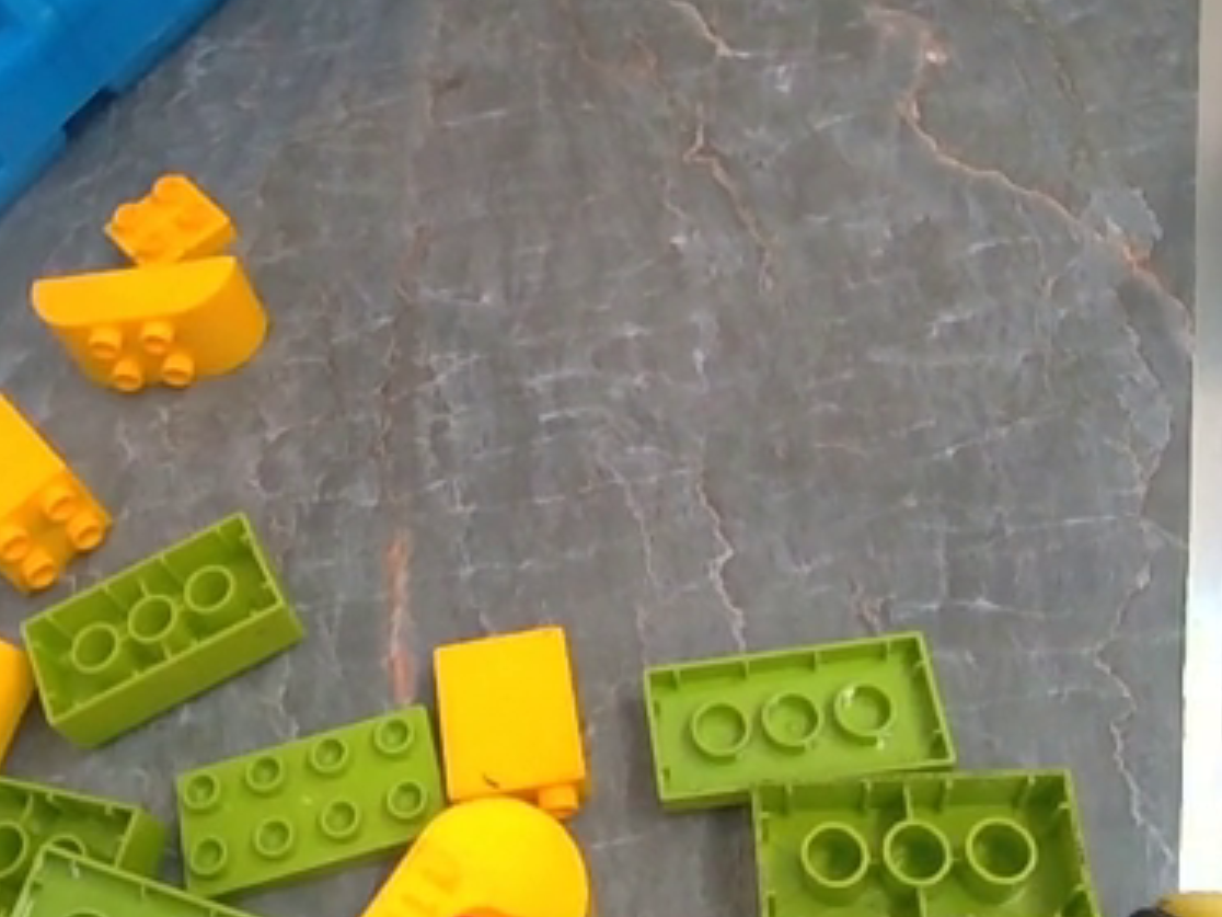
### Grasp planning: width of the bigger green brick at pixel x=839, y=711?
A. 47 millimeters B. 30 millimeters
B

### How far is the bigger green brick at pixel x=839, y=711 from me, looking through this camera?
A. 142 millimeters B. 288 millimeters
B

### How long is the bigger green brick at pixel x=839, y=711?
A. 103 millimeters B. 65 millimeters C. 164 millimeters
B

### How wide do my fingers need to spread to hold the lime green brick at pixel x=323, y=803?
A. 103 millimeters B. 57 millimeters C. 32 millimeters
C

